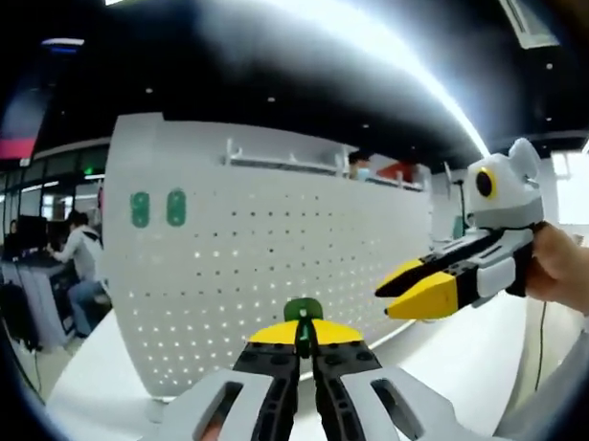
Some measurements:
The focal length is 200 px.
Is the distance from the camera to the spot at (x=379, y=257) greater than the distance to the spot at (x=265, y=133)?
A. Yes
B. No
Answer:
B.
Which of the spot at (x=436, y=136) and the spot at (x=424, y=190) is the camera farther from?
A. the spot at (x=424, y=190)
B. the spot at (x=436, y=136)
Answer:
A.
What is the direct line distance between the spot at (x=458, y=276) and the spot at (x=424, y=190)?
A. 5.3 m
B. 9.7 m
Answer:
A.
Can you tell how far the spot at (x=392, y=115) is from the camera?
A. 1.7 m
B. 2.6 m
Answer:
B.
